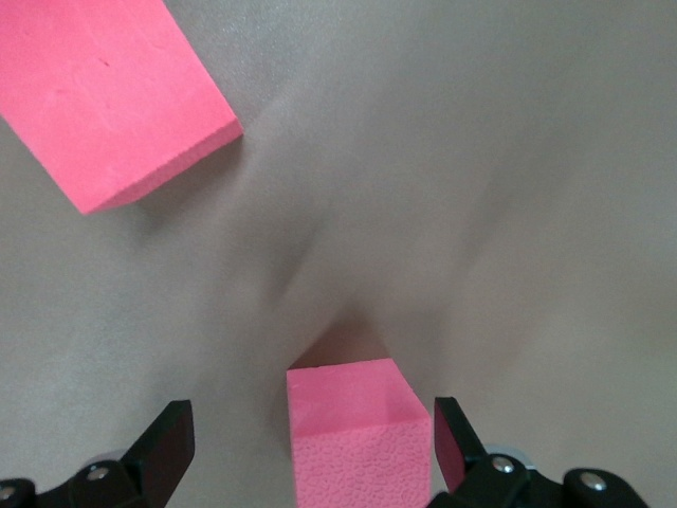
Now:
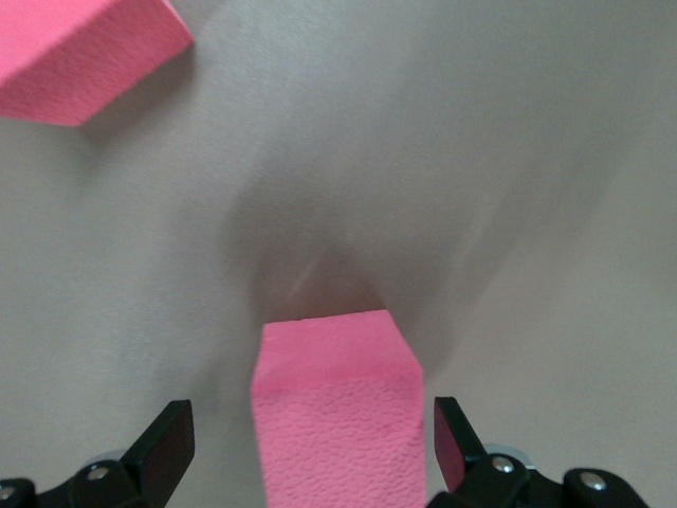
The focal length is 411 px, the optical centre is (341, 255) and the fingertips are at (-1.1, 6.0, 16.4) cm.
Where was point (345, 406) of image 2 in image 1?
[369, 448]
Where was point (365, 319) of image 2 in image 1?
[375, 367]
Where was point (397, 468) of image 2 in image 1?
[407, 499]
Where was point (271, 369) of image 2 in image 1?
[305, 417]
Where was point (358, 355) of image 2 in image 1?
[376, 403]
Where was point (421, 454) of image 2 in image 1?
[427, 486]
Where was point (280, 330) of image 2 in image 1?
[303, 377]
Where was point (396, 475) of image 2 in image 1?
[406, 505]
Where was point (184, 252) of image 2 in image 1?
[222, 308]
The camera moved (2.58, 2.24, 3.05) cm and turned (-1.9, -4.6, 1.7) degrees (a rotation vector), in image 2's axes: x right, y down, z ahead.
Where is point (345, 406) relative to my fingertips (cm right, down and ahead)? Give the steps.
In image 1: (369, 448)
Lens distortion: small
Corrected for the turn = (369, 448) rotated by (1.9, 4.6, -1.7) degrees = (407, 432)
Shift in x = 407 − 345 = 62 px
Pixels from centre = 407 − 341 = 66 px
Depth = (focal length × move right − pixels from centre × move ahead) / shift = (411 × 2.58 − 66 × 3.05) / 62 = (1060.38 − 201.3) / 62 = 859.08 / 62 = 13.9 cm
Right of the camera = (x − centre x) × depth / focal length = (345 − 341) × 13.9 / 411 = 0.1 cm
Down from the camera = (y − centre y) × depth / focal length = (406 − 255) × 13.9 / 411 = 5.1 cm
From the fingertips = (right, down, depth) − fingertips = (0.1, 5.1, 13.9) − (-1.1, 6.0, 16.4) = (1.2, -0.9, -2.5) cm
Is that point where the fingertips would close? maybe
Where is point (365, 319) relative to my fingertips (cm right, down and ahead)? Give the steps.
In image 1: (375, 367)
Lens distortion: small
Corrected for the turn = (375, 367) rotated by (1.9, 4.6, -1.7) degrees = (411, 352)
Shift in x = 411 − 365 = 46 px
Pixels from centre = 411 − 341 = 70 px
Depth = (focal length × move right − pixels from centre × move ahead) / shift = (411 × 2.58 − 70 × 3.05) / 46 = (1060.38 − 213.5) / 46 = 846.88 / 46 = 18.4 cm
Right of the camera = (x − centre x) × depth / focal length = (365 − 341) × 18.4 / 411 = 1.1 cm
Down from the camera = (y − centre y) × depth / focal length = (319 − 255) × 18.4 / 411 = 2.9 cm
From the fingertips = (right, down, depth) − fingertips = (1.1, 2.9, 18.4) − (-1.1, 6.0, 16.4) = (2.2, -3.1, 2.0) cm
Is that point where the fingertips would close? no
